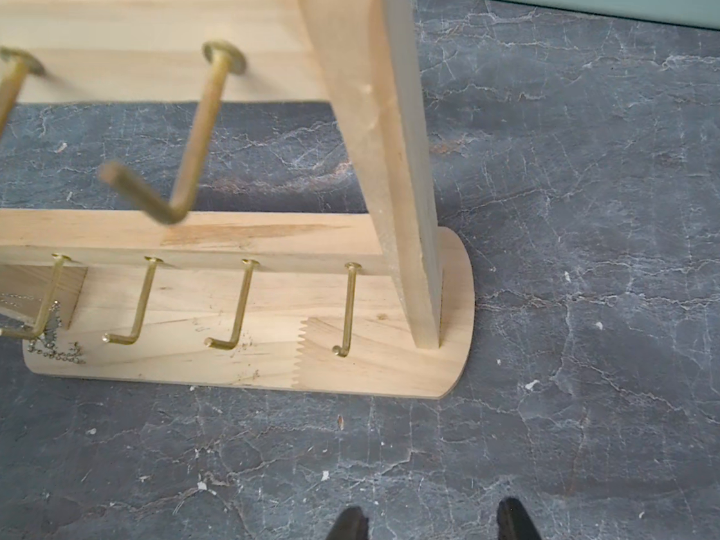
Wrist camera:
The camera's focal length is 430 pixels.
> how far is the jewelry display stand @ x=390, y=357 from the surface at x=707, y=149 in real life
About 22.5 cm.
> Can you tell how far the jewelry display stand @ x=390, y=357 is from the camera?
About 22.8 cm.
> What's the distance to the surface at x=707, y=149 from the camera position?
About 23.7 cm.
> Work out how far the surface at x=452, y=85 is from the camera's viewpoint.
About 29.4 cm.
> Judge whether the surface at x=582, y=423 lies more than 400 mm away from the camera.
Nope.
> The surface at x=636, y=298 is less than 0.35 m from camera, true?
Yep.
